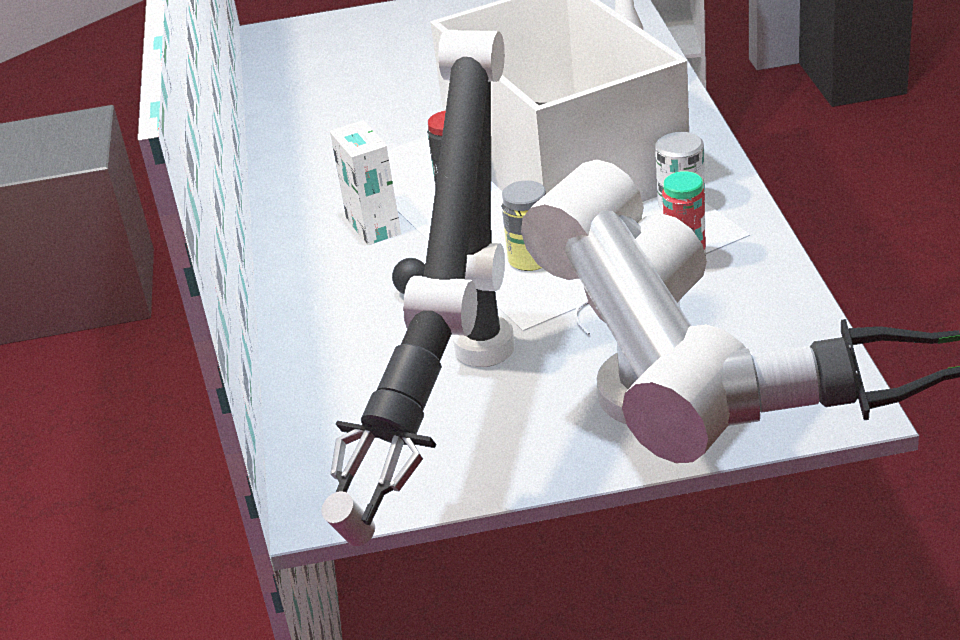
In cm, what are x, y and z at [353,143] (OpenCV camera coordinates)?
(-19.4, -27.1, 232.1)

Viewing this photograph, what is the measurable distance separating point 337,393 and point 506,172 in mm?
530

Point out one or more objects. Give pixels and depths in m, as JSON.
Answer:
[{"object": "box", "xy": [366, 182], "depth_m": 2.323}]

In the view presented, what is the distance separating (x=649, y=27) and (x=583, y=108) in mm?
716

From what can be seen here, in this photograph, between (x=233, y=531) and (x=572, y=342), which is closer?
(x=572, y=342)

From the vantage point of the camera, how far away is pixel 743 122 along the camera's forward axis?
170.78 inches

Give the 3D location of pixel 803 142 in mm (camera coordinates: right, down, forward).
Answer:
(902, -495, 4212)

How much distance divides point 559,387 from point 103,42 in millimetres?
3673

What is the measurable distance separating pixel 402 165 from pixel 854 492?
1.196 metres

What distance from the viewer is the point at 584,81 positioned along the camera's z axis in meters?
2.637

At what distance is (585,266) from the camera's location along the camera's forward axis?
182.2 cm

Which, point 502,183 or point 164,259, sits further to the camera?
point 164,259

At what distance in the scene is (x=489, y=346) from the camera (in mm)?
2080

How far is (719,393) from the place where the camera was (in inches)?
64.64

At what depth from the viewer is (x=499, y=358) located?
2.093 m

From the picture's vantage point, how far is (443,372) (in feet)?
6.890

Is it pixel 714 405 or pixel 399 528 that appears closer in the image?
pixel 714 405

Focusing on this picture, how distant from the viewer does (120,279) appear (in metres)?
3.772
